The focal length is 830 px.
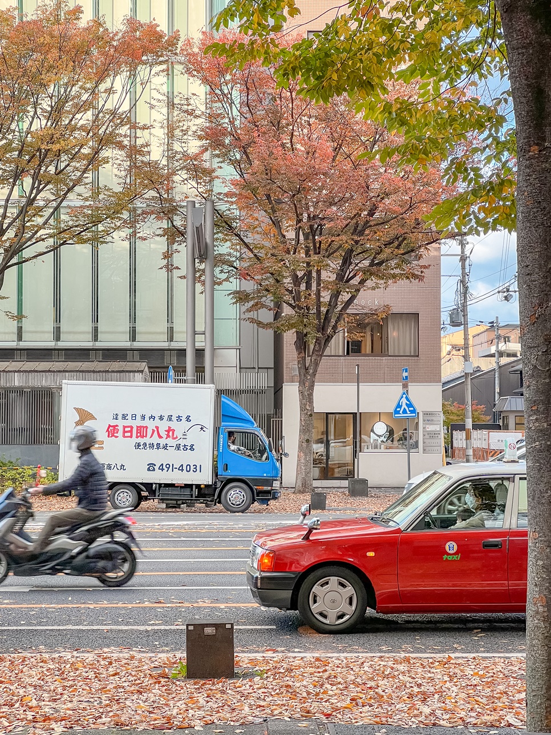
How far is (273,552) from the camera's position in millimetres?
8047

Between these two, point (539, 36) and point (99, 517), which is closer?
point (539, 36)

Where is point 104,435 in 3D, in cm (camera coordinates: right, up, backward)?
(-420, -168, -2052)

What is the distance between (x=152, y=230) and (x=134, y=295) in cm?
321

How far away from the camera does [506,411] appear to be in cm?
5178

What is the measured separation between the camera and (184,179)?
28188 millimetres

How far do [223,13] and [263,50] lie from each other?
554mm

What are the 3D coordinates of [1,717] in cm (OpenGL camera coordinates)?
(-164, -209, -500)

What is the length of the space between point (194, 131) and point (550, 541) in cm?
2327

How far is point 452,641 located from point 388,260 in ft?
59.2

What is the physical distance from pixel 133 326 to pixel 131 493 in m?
18.0

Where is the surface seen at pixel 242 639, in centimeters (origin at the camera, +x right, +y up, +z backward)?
(-32, -257, -790)

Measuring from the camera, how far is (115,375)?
31953 millimetres

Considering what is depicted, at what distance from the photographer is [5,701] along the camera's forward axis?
17.6 feet

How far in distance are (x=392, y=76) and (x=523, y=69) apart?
347cm

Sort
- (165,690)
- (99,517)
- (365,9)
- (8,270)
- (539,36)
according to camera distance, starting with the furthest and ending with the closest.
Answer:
(8,270) > (99,517) > (365,9) > (165,690) > (539,36)

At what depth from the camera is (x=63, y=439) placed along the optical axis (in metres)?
20.1

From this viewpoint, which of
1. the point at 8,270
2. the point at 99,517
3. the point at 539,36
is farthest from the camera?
the point at 8,270

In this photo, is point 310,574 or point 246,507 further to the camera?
point 246,507

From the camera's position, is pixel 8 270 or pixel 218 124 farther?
pixel 8 270

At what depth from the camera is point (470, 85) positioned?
813 cm

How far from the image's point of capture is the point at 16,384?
31797 millimetres

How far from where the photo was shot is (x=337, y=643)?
7.73 m
